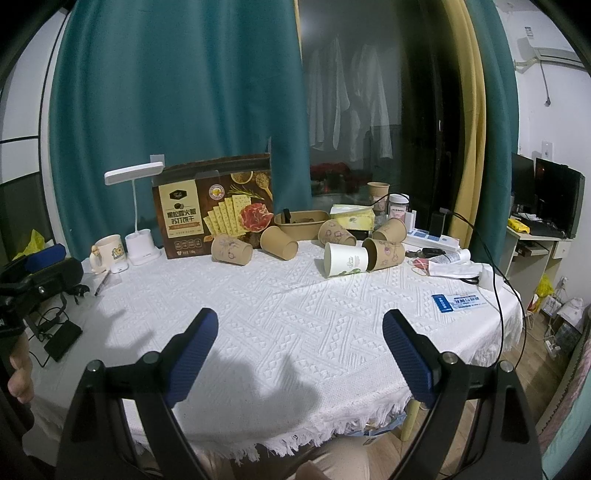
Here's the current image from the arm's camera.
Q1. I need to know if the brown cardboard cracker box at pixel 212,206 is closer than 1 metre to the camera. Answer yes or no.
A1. yes

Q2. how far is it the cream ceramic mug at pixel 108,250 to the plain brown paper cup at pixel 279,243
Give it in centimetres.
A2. 52.8 centimetres

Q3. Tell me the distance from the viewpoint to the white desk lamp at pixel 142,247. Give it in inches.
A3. 22.9 inches

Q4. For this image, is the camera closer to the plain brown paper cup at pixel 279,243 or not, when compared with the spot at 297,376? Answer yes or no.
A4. no

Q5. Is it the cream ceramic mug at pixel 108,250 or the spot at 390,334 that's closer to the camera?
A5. the spot at 390,334

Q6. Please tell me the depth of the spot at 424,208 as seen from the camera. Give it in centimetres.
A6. 112.9 centimetres

